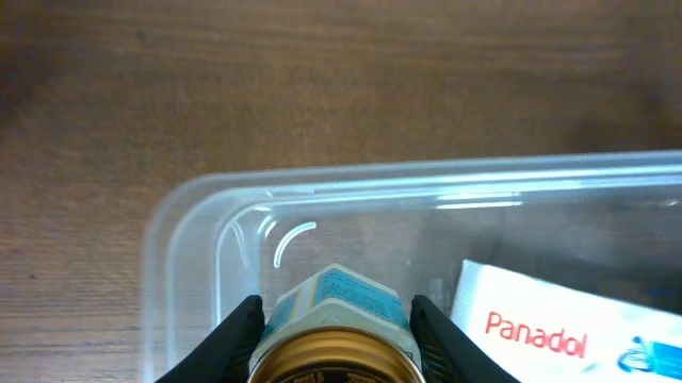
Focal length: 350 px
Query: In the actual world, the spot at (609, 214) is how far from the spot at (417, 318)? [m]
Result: 0.17 m
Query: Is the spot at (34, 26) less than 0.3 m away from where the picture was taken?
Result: Yes
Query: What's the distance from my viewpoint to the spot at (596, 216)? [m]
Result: 0.19 m
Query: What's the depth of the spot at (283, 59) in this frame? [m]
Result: 0.20 m
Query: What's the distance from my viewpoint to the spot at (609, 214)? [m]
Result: 0.19 m
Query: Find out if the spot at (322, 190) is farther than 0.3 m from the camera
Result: No
